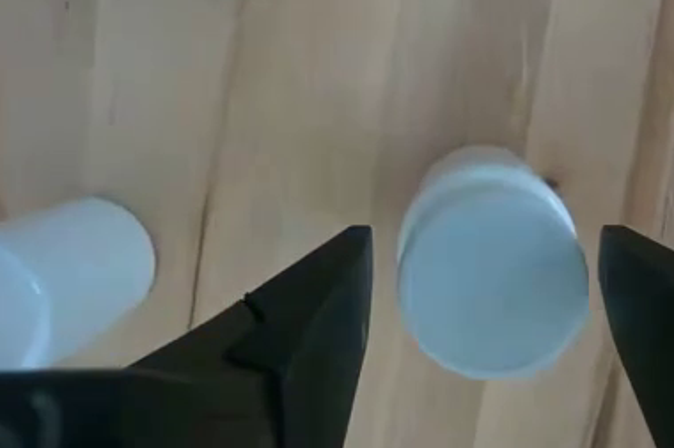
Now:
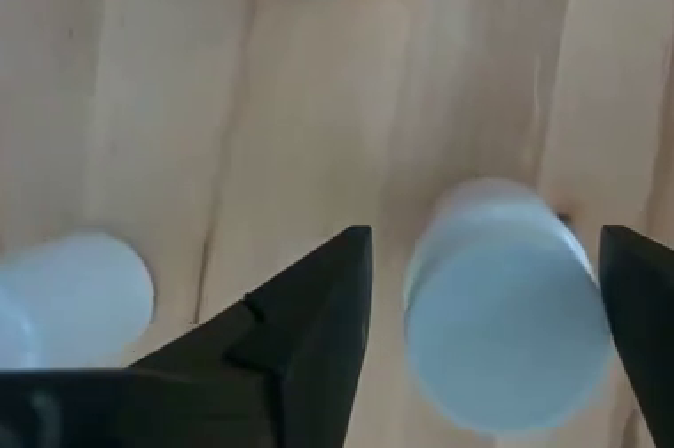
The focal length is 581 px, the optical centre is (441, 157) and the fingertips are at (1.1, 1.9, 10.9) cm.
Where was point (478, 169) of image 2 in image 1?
[467, 136]
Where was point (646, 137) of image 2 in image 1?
[630, 106]
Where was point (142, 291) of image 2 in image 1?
[143, 256]
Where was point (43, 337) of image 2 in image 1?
[52, 298]
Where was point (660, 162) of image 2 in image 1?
[644, 130]
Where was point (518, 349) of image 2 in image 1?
[505, 298]
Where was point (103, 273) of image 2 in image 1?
[106, 238]
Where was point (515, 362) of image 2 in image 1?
[501, 308]
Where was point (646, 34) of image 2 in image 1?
[632, 6]
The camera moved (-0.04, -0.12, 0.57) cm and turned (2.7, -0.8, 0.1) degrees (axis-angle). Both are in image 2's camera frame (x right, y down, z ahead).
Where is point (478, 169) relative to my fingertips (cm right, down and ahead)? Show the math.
Match in image 1: (467, 136)
Lens distortion: small
With the camera's turn undone = (467, 136) rotated by (-2.7, 0.8, -0.1) degrees = (475, 163)
Shift in y = 163 - 169 = -6 px, too small to triangulate
Depth: about 16.9 cm
Right of the camera = (x - centre x) * depth / focal length = (478 - 441) * 16.9 / 581 = 1.1 cm
Down from the camera = (y - centre y) * depth / focal length = (169 - 157) * 16.9 / 581 = 0.3 cm
Offset = (right, down, depth) - fingertips = (1.1, 0.3, 16.9) - (1.1, 1.9, 10.9) = (0.0, -1.6, 6.0) cm
Between the fingers? no
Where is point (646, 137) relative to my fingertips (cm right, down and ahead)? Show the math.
Match in image 1: (630, 106)
Lens distortion: small
With the camera's turn undone = (630, 106) rotated by (-2.7, 0.8, -0.1) degrees = (638, 133)
Shift in x = 638 - 646 = -8 px, too small to triangulate
Depth: about 16.6 cm
Right of the camera = (x - centre x) * depth / focal length = (646 - 441) * 16.6 / 581 = 5.9 cm
Down from the camera = (y - centre y) * depth / focal length = (137 - 157) * 16.6 / 581 = -0.6 cm
Offset = (right, down, depth) - fingertips = (5.9, -0.6, 16.6) - (1.1, 1.9, 10.9) = (4.8, -2.5, 5.7) cm
Between the fingers? no
